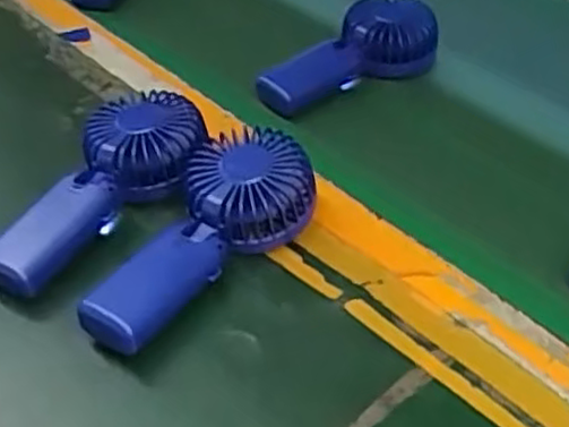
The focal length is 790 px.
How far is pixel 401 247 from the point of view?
533 mm

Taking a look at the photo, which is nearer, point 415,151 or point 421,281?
point 421,281

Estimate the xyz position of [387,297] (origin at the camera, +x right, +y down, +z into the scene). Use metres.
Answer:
(0.066, 0.053, 0.502)

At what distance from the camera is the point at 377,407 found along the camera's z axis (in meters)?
0.45

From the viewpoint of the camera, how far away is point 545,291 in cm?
54.3

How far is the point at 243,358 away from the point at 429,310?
0.12 meters

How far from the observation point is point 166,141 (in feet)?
1.82

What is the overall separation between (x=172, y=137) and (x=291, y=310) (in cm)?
15.5

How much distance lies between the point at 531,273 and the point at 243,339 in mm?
214

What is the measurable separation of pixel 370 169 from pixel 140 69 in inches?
8.93

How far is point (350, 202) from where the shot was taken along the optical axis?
563 mm

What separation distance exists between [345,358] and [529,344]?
115 mm

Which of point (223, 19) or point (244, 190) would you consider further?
point (223, 19)

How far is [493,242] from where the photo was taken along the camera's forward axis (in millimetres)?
566

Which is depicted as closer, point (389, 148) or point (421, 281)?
point (421, 281)

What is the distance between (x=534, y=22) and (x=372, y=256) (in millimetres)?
427

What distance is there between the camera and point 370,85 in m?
0.68

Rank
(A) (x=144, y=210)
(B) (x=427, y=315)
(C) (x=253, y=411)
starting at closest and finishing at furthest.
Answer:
(C) (x=253, y=411)
(B) (x=427, y=315)
(A) (x=144, y=210)

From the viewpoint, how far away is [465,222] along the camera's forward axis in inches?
22.73

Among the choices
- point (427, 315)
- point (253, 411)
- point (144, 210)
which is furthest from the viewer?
point (144, 210)

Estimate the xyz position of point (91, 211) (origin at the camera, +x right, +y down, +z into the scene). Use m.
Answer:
(-0.127, -0.002, 0.535)

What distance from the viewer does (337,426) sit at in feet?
1.45

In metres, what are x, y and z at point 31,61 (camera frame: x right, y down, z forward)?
(-0.218, -0.132, 0.693)
